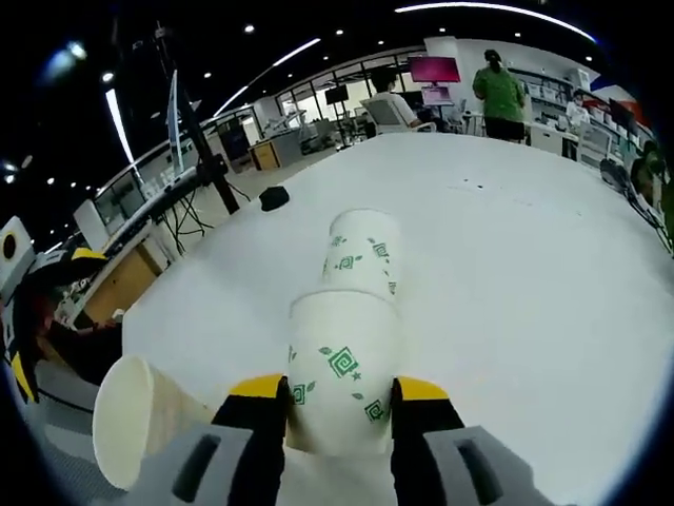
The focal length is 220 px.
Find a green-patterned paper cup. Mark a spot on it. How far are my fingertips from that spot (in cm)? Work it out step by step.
Where the fingertips would meet: pixel (356, 361), depth ≈ 12.8 cm
Green-patterned paper cup: pixel (363, 250), depth ≈ 13.5 cm
Forward = object depth − fingertip depth = 13.5 − 12.8 = 0.7 cm
Right of the fingertips ≈ 0.5 cm
Down from the fingertips ≈ -6.8 cm
Straight-line distance = √(forward² + right² + down²) = √(0.7² + 0.5² + (-6.8)²) = 6.9 cm
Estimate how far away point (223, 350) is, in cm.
19.5
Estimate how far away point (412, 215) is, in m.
0.292
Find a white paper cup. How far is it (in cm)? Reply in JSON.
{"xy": [344, 347], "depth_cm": 9.6}
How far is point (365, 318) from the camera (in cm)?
10.3
